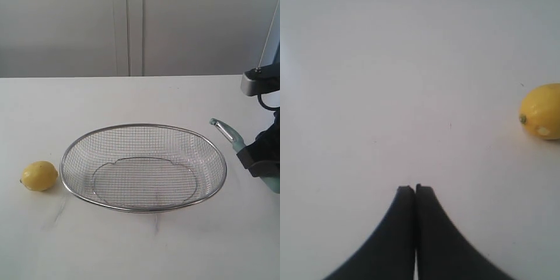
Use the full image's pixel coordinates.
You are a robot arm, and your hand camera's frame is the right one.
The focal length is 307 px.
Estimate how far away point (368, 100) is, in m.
0.383
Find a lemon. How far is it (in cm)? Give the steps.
Position in the image: (554, 111)
Opposite edges: (553, 83), (553, 140)
Apparent size = 140 - 83 = 57 px
Actual size ≈ 5.5 cm
Distance from the camera = focal length · actual size / apparent size = 307 · 5.5 / 57 = 29.6 cm
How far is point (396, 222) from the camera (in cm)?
8.8
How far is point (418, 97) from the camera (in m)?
0.384
